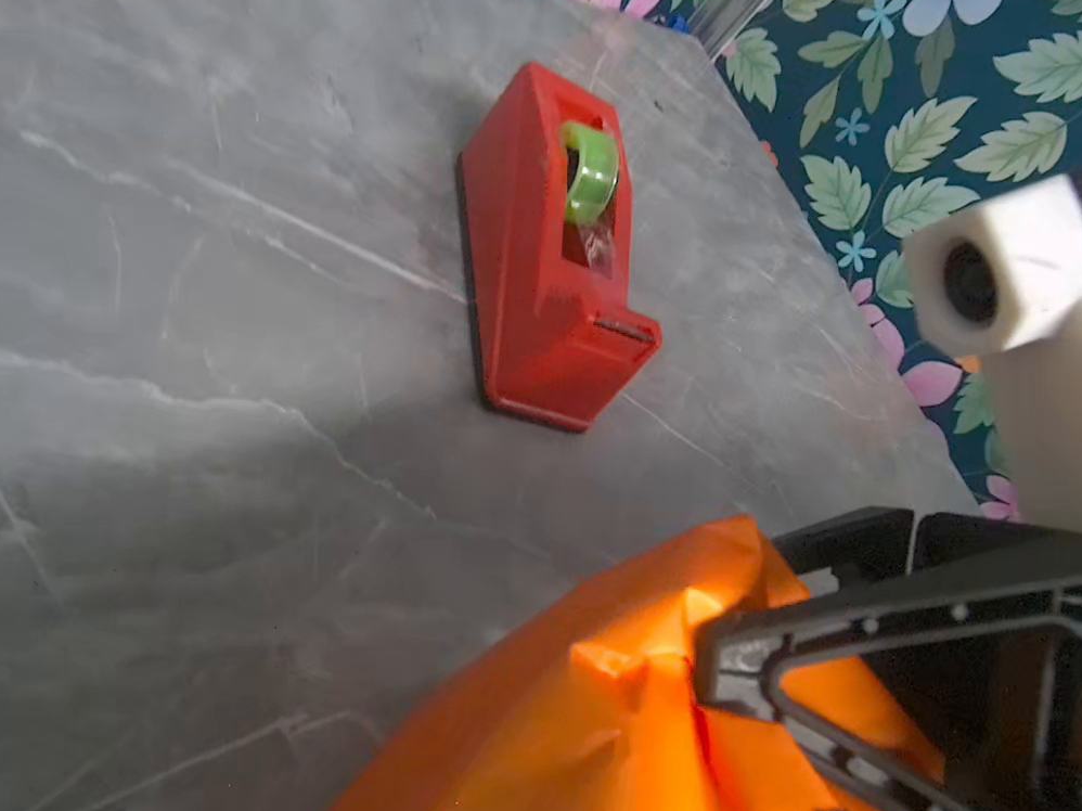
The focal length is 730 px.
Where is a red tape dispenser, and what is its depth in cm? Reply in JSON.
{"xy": [562, 340], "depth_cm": 29.5}
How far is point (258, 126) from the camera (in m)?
0.330
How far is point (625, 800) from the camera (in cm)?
11.8
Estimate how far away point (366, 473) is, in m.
0.281
